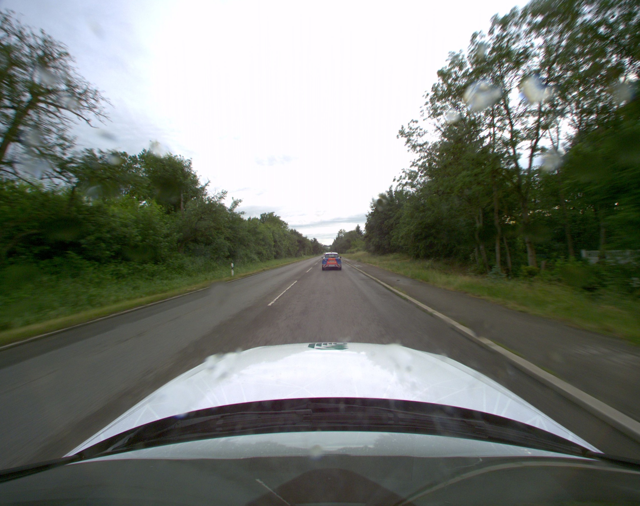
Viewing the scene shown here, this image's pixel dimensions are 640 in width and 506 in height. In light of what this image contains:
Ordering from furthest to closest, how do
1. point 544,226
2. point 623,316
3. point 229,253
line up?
1. point 229,253
2. point 544,226
3. point 623,316

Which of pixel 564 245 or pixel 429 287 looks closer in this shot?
pixel 429 287

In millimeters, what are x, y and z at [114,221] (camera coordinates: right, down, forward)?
(-9834, -1379, 11197)

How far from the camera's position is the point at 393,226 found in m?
31.7

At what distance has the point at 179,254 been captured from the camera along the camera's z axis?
693 inches

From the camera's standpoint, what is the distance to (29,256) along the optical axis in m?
10.5

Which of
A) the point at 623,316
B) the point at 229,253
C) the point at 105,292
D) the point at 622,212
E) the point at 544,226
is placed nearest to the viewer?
the point at 623,316

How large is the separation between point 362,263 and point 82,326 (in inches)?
1036

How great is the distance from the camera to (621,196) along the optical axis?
5.96m

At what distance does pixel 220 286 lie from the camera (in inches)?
491

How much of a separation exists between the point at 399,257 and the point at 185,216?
22.2 metres

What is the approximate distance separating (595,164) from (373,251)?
119 feet

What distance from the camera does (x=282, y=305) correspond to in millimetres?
6786

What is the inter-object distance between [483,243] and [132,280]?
73.2 ft

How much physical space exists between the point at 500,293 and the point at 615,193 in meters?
3.67

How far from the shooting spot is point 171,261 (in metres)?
15.8

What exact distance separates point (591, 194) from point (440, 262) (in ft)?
41.8

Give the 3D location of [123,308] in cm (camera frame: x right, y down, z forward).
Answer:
(-612, 170, 728)

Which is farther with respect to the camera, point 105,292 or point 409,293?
point 105,292

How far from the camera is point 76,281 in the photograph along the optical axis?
1041 centimetres

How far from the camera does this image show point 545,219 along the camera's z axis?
19281mm

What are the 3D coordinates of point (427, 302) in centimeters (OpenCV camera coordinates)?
(291, 143, 678)

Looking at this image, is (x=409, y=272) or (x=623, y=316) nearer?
(x=623, y=316)
